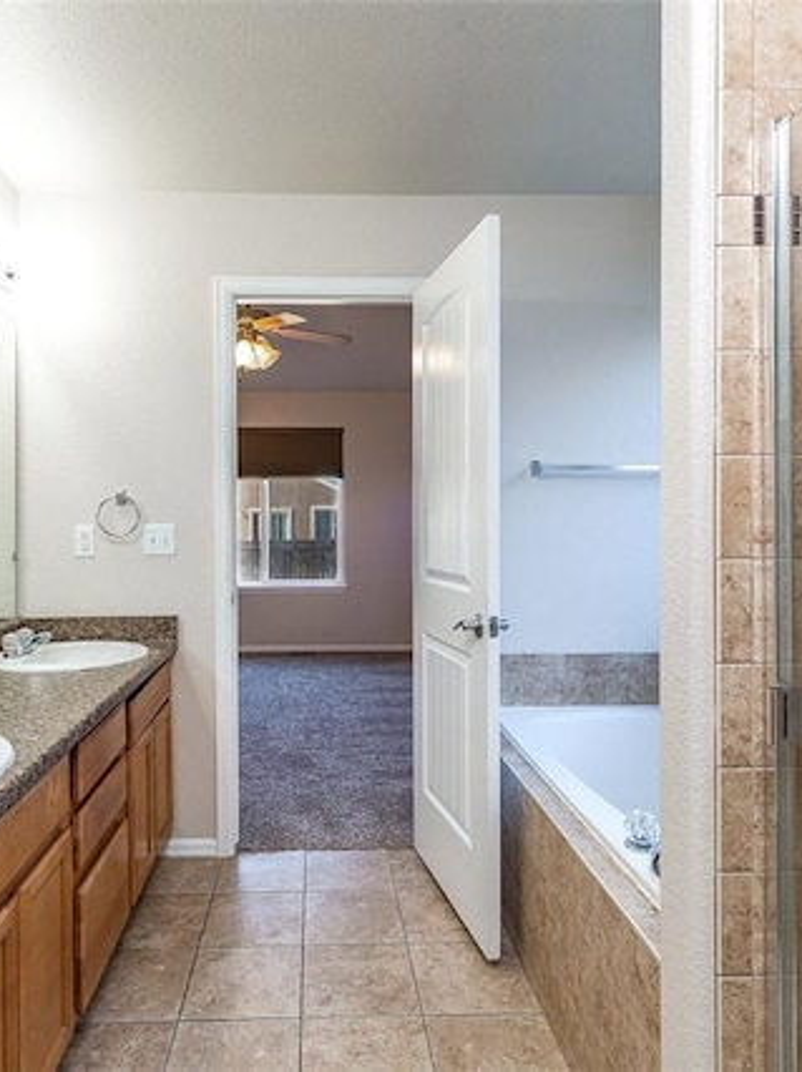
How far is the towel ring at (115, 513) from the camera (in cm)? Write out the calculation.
Endpoints: (119, 489), (119, 543)
Physical span ≈ 20.3 cm
Span in pixels = 543 - 489 = 54 px
Focal length ≈ 670 px
Depth = focal length * physical span / span in pixels = 670 * 20.3 / 54 = 251.9 cm
